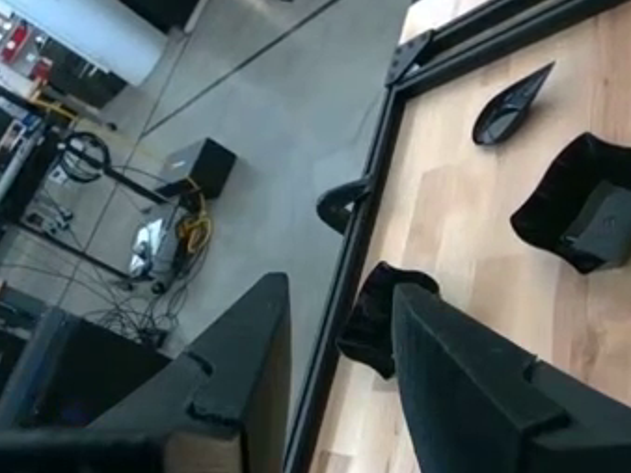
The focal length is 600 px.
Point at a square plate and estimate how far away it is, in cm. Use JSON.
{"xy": [594, 202], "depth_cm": 42.6}
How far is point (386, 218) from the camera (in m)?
0.62
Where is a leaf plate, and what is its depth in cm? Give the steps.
Location: (514, 105)
Edge pixels: (478, 144), (544, 65)
Apparent span = √((544 − 478)² + (144 − 65)²) = 103 px
Real span ≈ 8.7 cm
Depth = focal length × real span ÷ apparent span = 600 × 8.7 ÷ 103 = 50.7 cm
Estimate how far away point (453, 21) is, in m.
0.68
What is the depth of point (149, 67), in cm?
562.1
